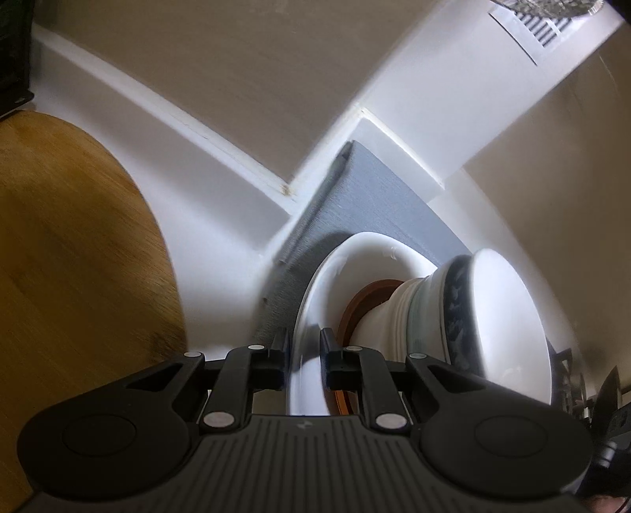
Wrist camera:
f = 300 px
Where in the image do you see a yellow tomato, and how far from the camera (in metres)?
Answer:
not visible
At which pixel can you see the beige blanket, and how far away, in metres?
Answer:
no beige blanket in this image
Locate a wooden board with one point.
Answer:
(71, 257)
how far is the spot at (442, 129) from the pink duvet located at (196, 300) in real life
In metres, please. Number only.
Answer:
not in frame
